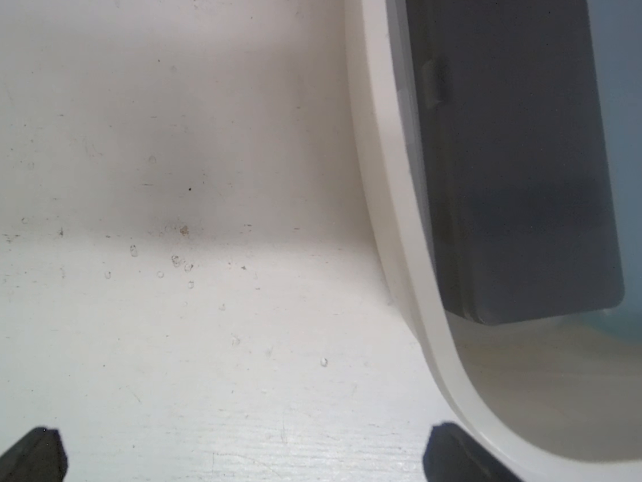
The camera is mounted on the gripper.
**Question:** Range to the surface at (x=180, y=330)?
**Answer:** 19 centimetres

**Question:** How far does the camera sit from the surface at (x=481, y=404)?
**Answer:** 14 centimetres

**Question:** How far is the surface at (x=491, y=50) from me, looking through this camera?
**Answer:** 18 centimetres

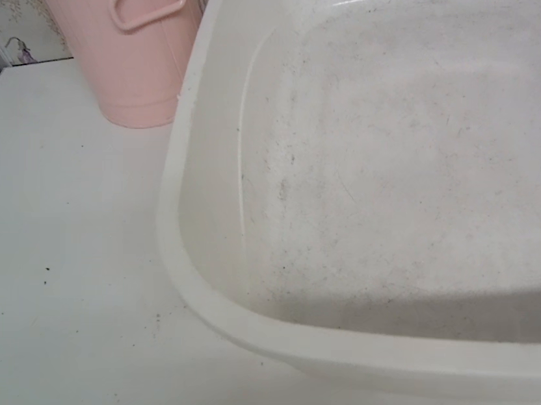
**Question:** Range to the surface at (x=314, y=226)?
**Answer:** 24 centimetres

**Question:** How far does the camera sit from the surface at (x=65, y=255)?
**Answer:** 27 centimetres

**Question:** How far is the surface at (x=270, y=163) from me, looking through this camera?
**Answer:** 28 centimetres

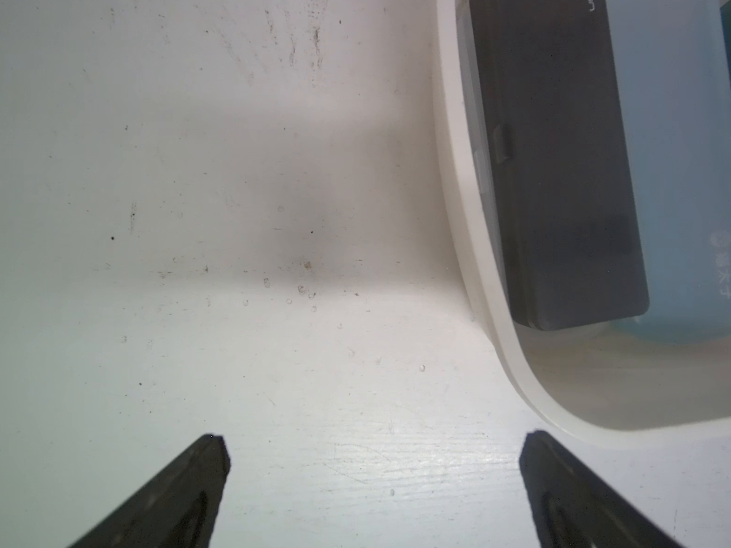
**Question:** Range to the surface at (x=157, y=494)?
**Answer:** 7 centimetres

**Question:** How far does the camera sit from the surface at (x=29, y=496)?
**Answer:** 19 centimetres

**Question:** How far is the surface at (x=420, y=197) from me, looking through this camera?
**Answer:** 21 centimetres

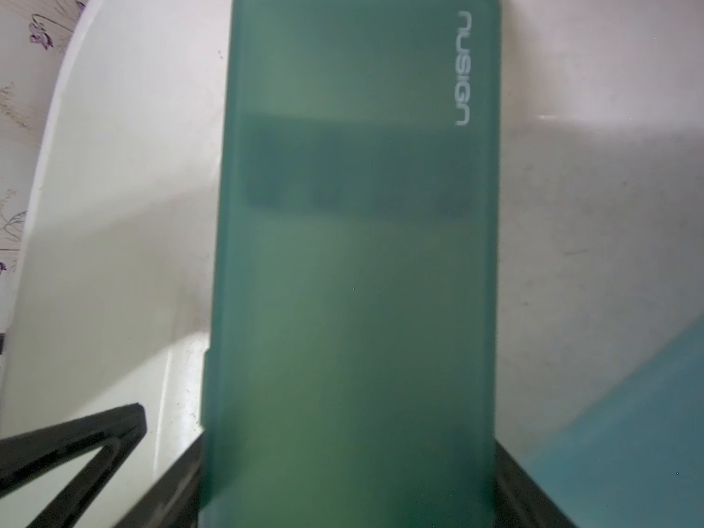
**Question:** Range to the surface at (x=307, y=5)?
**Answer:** 8 centimetres

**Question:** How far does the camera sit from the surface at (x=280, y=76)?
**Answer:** 8 centimetres

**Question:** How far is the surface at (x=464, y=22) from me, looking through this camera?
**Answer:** 8 centimetres

